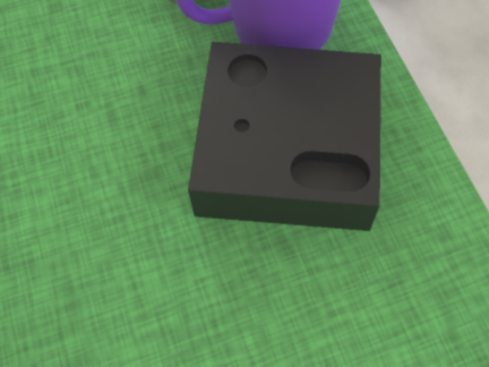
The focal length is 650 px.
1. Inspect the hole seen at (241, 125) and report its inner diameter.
~0.9 cm.
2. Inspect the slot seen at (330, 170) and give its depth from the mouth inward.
~1.2 cm.
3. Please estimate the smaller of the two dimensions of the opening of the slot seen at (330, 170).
~2.4 cm.
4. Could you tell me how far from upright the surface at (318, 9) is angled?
~4 degrees.
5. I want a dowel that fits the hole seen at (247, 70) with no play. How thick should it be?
~2.4 cm.
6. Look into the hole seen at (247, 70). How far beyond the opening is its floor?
~0.5 cm.
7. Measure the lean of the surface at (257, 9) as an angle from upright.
~4 degrees.
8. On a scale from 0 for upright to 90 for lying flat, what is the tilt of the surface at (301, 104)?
~90 degrees.
